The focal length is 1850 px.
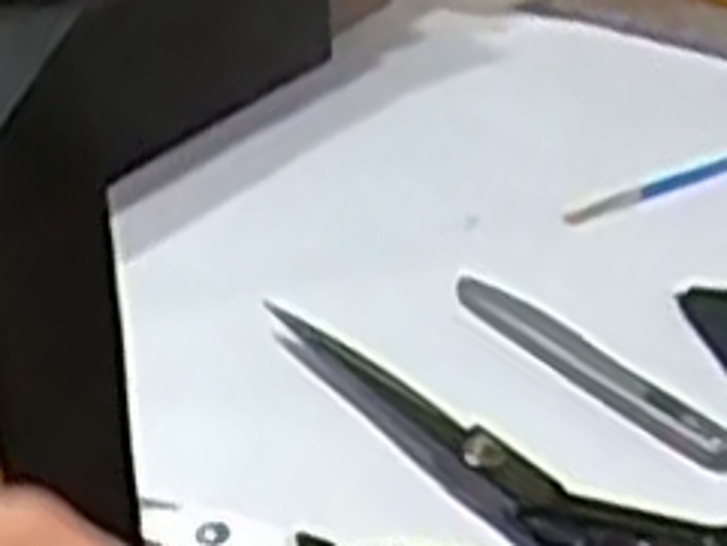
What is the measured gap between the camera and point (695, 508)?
65.5cm

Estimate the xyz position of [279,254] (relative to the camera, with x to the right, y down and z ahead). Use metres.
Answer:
(-0.035, -0.008, 0.782)

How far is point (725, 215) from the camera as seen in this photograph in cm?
76.6

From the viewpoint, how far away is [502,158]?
2.816ft

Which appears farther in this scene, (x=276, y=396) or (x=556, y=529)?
(x=276, y=396)

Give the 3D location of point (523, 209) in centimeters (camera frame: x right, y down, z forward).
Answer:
(7.0, -2.8, 81.2)

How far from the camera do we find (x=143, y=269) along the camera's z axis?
2.525ft

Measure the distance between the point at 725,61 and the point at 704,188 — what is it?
0.124 meters

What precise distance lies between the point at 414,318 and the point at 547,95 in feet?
0.689

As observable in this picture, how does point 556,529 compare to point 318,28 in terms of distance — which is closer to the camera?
point 556,529

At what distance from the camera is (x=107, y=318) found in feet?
1.440

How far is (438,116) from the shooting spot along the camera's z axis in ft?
2.919

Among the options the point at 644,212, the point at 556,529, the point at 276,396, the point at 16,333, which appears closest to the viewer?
the point at 16,333

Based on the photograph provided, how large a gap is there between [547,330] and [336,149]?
187 mm

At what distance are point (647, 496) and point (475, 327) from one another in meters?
0.100

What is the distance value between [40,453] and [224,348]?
0.254 meters

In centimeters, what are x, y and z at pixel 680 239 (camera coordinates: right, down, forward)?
(13.3, -1.4, 77.2)

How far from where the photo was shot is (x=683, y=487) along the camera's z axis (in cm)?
65.9

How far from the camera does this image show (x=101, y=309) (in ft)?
1.434

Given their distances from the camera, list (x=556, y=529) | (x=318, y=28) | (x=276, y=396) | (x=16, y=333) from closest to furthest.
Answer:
(x=16, y=333) < (x=556, y=529) < (x=276, y=396) < (x=318, y=28)

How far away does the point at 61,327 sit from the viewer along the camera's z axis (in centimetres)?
44.4

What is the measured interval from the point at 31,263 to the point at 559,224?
39.3 centimetres

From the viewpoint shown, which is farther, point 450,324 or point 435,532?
point 450,324
